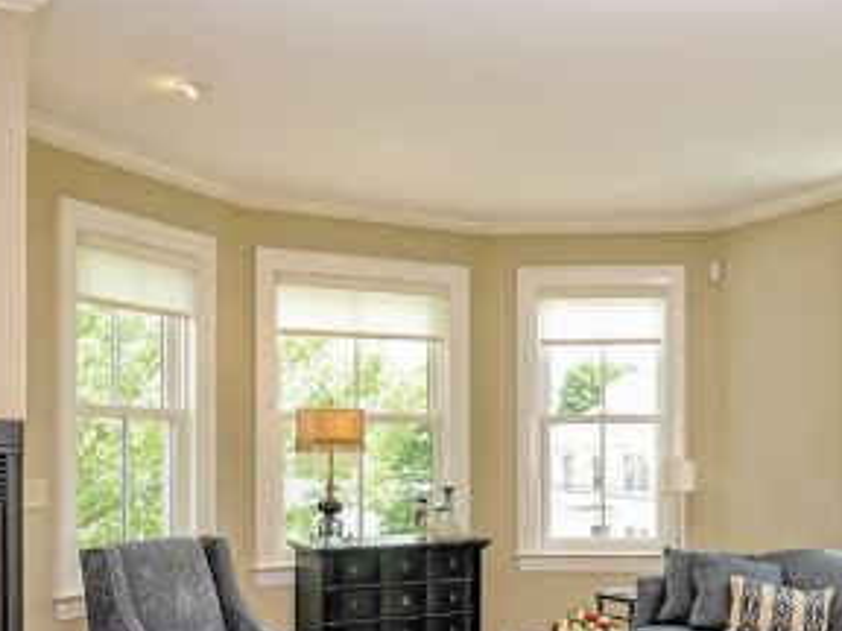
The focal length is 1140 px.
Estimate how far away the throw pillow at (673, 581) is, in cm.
575.8
